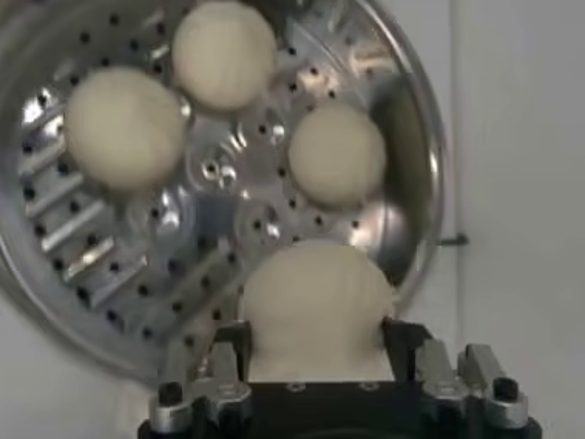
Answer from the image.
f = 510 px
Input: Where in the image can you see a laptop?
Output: not in view
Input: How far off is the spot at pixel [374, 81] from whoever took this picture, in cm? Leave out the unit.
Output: 39
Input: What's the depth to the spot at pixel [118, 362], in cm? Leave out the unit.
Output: 31
